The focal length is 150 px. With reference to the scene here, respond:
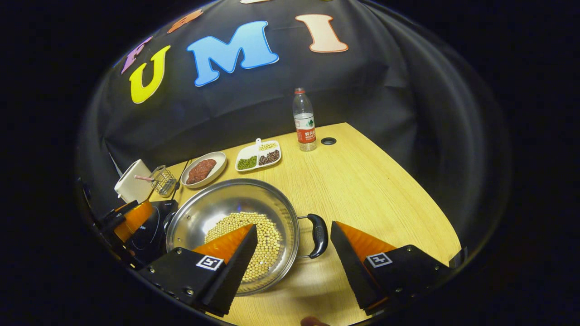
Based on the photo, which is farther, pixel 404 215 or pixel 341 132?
pixel 341 132

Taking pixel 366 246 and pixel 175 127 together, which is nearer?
pixel 366 246

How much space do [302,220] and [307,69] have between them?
21.79 inches

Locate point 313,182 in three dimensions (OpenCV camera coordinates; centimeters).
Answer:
(5.4, 4.2, 33.9)

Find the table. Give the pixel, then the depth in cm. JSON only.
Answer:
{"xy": [363, 181], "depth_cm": 30.3}

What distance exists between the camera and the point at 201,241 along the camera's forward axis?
0.746 feet

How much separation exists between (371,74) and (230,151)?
0.71 m

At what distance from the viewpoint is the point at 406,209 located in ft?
0.69

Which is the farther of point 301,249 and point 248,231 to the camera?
point 301,249

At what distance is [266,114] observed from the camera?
530mm

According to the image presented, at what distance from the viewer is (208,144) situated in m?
0.57

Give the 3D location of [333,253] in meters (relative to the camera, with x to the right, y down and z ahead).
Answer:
(0.067, 0.157, 0.187)

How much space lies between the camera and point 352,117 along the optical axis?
560 millimetres

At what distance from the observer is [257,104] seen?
49.9 centimetres

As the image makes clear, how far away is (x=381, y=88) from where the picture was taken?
17.91 inches

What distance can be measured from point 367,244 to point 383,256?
0.03 metres

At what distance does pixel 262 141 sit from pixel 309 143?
23.0 centimetres

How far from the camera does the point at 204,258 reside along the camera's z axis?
6.2 cm
